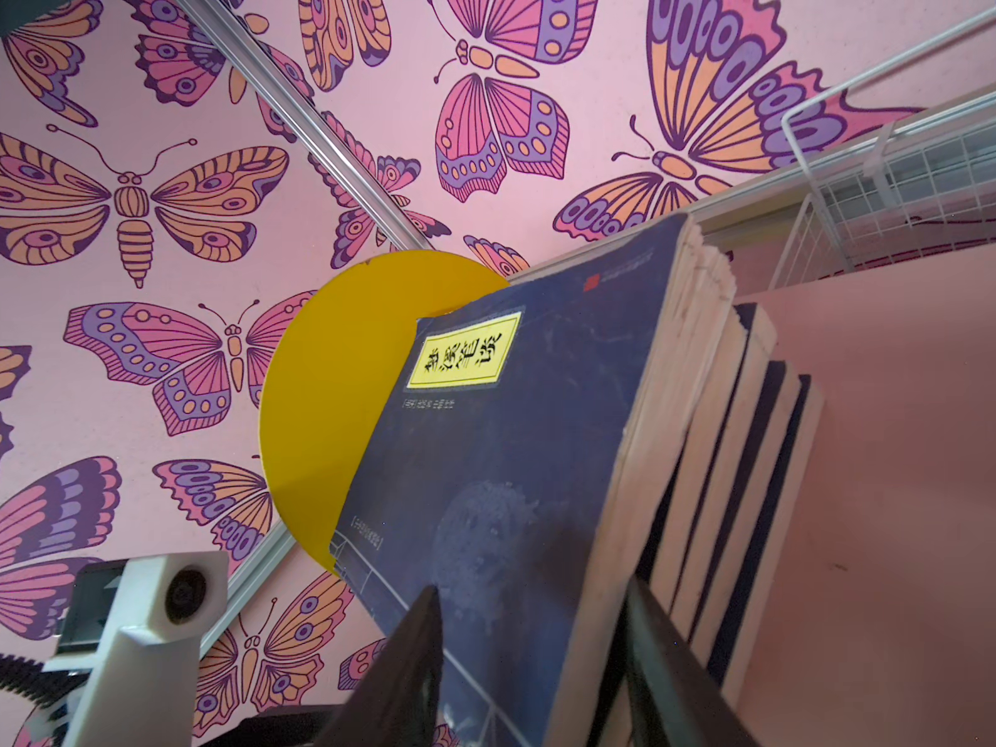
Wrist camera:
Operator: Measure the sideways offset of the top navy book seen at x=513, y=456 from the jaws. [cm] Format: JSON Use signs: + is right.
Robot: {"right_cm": -0.4}
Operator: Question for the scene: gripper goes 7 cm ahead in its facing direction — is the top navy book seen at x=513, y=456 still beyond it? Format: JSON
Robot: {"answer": false}
